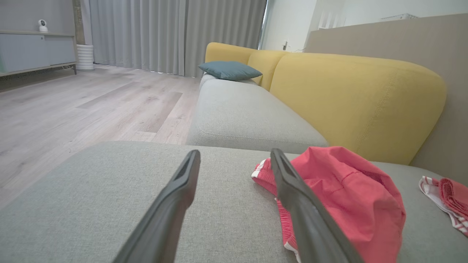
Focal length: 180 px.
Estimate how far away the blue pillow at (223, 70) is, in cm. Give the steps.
Physical size: about 54.0 cm
Endpoints: (203, 70), (258, 70)
Apparent size = 258 - 203 = 55 px
Depth = focal length * physical size / apparent size = 180 * 54.0 / 55 = 176.7 cm
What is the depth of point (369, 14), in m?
1.287
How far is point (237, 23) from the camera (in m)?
3.266
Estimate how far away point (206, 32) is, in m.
3.273
